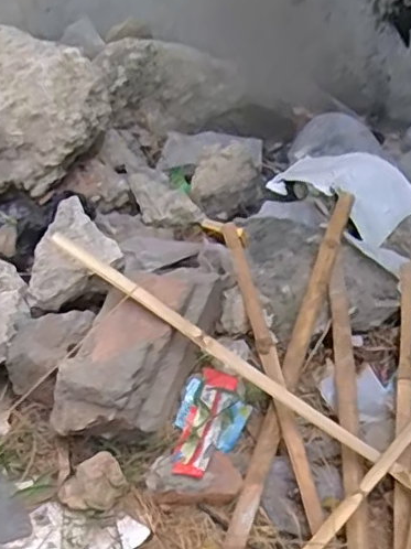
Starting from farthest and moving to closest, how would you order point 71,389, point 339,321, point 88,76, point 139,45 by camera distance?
1. point 139,45
2. point 88,76
3. point 339,321
4. point 71,389

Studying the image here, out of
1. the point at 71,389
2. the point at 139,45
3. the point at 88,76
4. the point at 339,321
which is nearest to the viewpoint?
the point at 71,389

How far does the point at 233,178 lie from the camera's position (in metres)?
1.300

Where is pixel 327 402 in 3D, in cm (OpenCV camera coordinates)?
(19.3, 20.7, 100.3)

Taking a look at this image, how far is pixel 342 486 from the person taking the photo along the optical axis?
889 mm

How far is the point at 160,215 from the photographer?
48.95 inches

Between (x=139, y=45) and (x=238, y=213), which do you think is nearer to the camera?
(x=238, y=213)

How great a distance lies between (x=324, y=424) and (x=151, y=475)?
0.859 ft

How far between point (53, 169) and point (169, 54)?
0.461 meters

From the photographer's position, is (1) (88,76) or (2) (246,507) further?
(1) (88,76)

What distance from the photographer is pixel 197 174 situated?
1.324 meters

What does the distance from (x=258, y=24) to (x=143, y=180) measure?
0.447 meters

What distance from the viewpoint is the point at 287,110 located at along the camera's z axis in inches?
59.11

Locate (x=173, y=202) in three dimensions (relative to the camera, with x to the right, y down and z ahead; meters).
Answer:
(-0.065, -0.132, 1.235)

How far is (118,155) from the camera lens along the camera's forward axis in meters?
1.373

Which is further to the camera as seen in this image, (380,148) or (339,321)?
(380,148)

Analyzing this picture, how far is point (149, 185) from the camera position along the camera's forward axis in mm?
1313

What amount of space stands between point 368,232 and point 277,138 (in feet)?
1.088

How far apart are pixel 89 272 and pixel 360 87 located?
853 millimetres

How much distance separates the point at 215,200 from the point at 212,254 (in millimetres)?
198

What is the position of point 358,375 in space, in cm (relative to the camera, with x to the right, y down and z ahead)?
(24.1, 16.5, 101.8)

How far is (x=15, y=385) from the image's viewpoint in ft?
3.035

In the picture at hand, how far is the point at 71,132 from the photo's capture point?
3.777 feet
